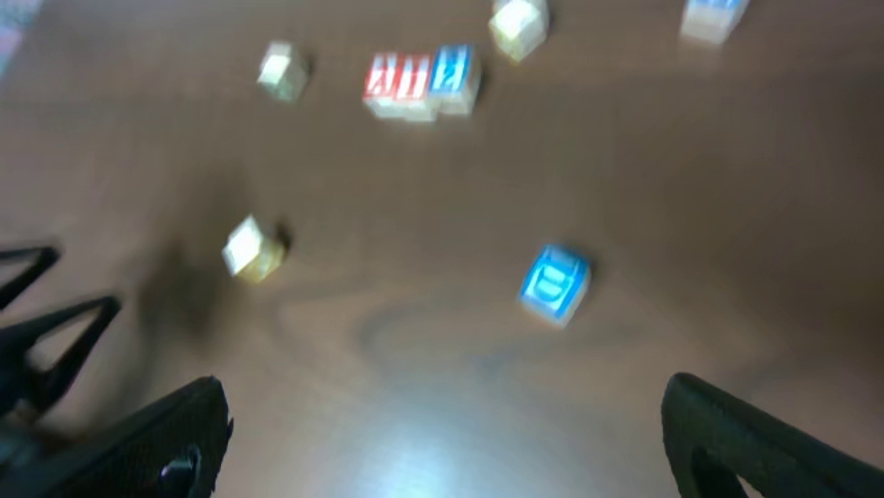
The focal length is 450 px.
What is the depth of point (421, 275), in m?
0.334
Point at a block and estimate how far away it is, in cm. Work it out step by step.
Location: (557, 281)
Endpoints: (531, 270), (581, 298)
Apparent size = √((581 - 531)² + (298 - 270)²) = 57 px
Actual size ≈ 3.3 cm
Depth = focal length × actual size / apparent size = 450 × 3.3 / 57 = 26.1 cm
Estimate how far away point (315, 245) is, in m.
0.379
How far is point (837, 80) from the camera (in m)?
0.274
